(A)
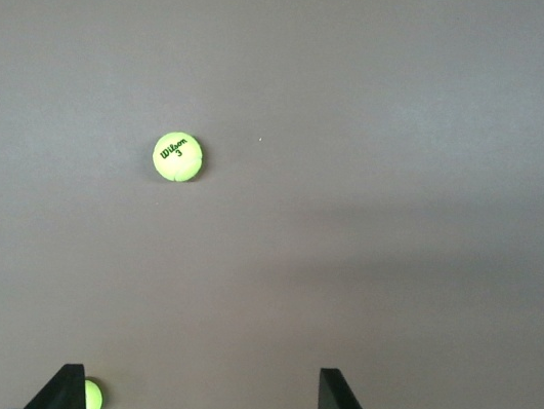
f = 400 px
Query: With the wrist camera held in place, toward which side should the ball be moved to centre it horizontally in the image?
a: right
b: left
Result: a
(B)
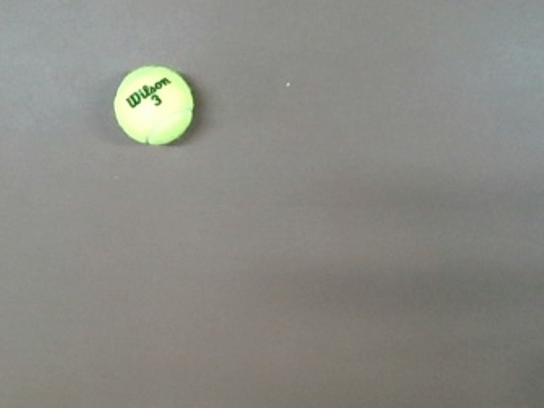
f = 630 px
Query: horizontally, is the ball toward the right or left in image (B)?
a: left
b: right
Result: a
